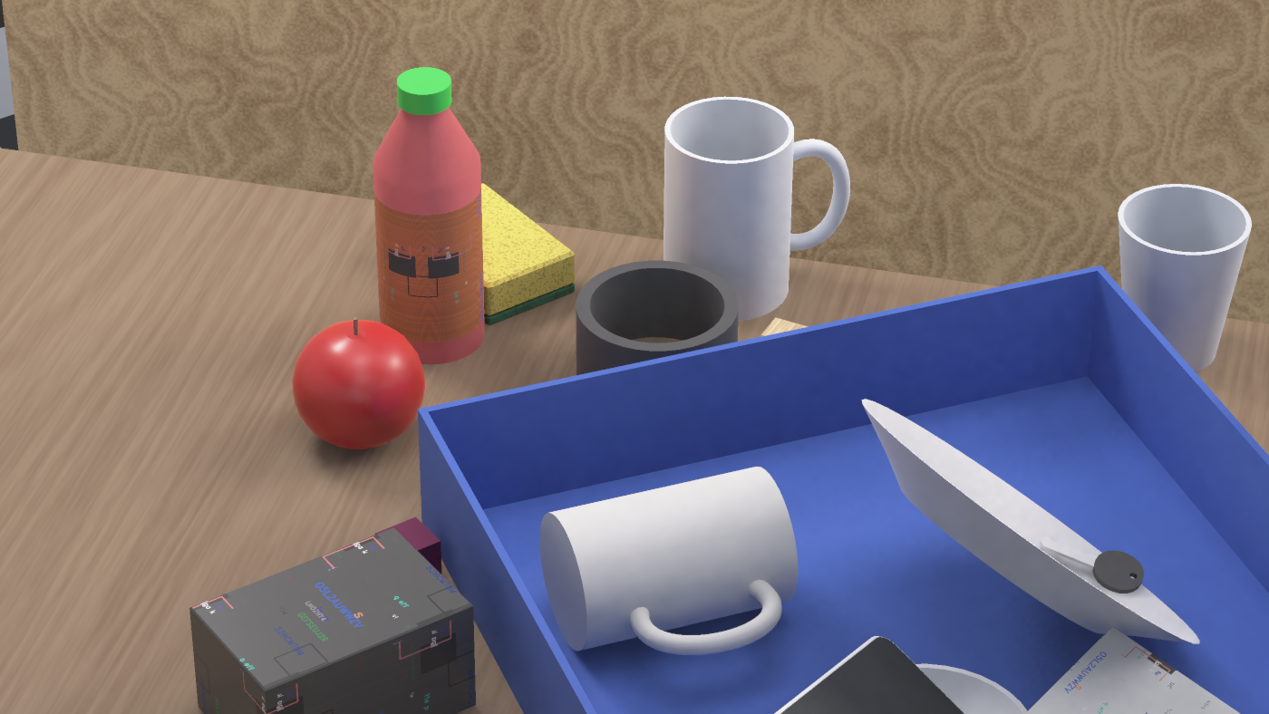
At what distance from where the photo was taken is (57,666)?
5.836 feet

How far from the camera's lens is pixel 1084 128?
7.572ft

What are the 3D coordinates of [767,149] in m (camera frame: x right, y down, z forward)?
(0.078, -0.122, 2.044)

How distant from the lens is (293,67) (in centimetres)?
243.4

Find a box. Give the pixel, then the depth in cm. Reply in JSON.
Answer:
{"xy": [339, 638], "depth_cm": 169.6}

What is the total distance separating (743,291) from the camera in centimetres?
202.8

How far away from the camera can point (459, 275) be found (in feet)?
6.475

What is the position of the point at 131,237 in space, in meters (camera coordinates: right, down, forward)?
(-0.303, -0.072, 2.110)

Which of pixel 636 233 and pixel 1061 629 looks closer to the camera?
pixel 1061 629

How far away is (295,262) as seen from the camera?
2088 millimetres

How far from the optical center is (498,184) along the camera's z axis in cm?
244.7

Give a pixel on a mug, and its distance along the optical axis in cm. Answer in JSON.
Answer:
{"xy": [741, 196], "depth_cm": 199.0}

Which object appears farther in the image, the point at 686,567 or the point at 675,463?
the point at 675,463

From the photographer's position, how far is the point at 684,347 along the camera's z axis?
1.932m

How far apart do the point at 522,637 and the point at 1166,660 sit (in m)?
0.332

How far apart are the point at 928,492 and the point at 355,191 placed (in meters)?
0.880

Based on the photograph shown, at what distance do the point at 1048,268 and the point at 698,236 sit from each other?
440mm

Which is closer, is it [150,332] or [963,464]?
[963,464]

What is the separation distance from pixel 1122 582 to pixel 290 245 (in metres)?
0.578
